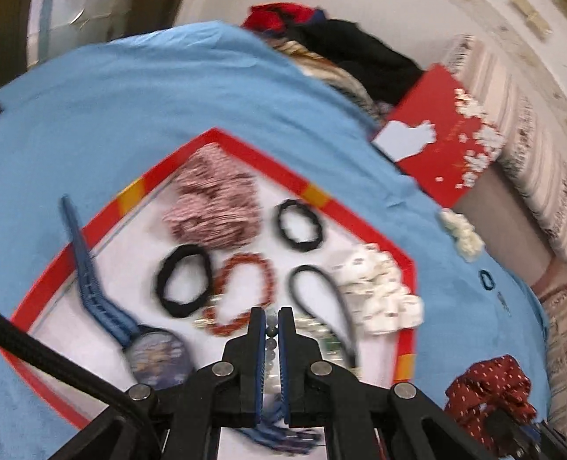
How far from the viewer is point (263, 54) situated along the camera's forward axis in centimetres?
46.4

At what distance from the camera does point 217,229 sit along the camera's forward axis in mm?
178

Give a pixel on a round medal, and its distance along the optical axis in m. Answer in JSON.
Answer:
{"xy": [161, 353], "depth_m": 0.127}

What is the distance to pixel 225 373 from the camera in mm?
73

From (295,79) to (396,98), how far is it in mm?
311

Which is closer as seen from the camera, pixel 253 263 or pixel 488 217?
pixel 253 263

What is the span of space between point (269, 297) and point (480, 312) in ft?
1.331

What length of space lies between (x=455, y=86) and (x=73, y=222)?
0.602 metres

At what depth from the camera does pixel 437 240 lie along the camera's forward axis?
0.408 meters

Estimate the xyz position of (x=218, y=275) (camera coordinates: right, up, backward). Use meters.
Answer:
(-0.045, -0.031, -0.181)

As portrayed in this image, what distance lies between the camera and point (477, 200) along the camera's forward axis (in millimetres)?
564

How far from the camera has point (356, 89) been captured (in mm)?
538

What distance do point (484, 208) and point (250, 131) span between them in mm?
627

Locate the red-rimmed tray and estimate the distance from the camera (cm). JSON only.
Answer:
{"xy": [345, 211], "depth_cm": 26.9}

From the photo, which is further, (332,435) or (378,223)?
(378,223)

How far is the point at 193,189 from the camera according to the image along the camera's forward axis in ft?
0.610

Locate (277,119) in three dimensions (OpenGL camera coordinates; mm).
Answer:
(-7, 161, -371)

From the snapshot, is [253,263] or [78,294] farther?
[253,263]

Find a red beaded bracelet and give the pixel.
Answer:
[244,294]

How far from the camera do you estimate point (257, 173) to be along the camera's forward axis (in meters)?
0.267
